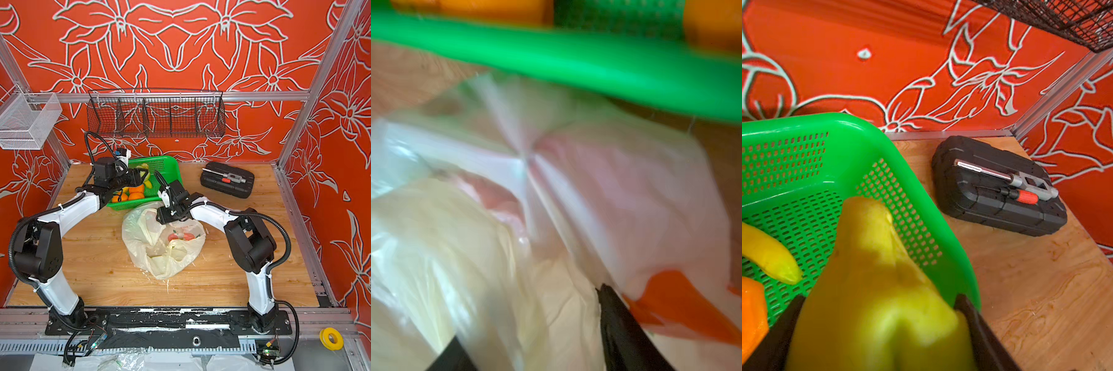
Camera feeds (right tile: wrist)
### Is the yellow-green fruit at column 875, row 318 further away from the camera than the point at column 745, row 41?
Options: No | Yes
No

### I'd like the distance from the camera to the point at column 816, row 101.
Options: 497 mm | 343 mm | 720 mm
343 mm

### For my depth test, please say which of the point at column 772, row 263 and the point at column 1104, row 121 is the farther object.
Options: the point at column 772, row 263 | the point at column 1104, row 121
the point at column 1104, row 121

### How far away from the viewer does the point at column 865, row 127 sit?
Options: 512 mm | 1502 mm | 877 mm | 299 mm
299 mm

